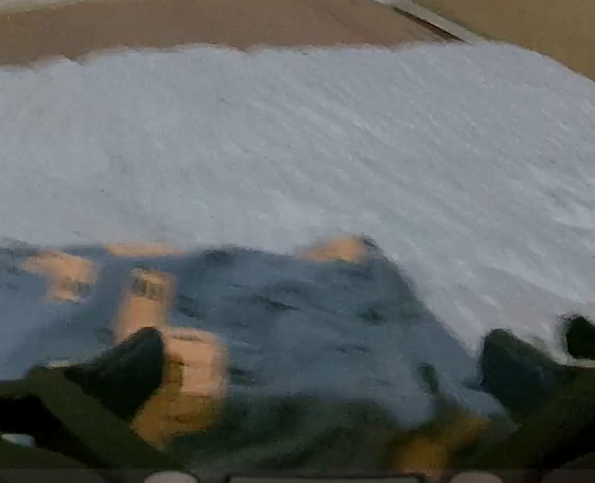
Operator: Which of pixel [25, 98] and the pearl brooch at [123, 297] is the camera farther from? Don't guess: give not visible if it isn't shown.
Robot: not visible
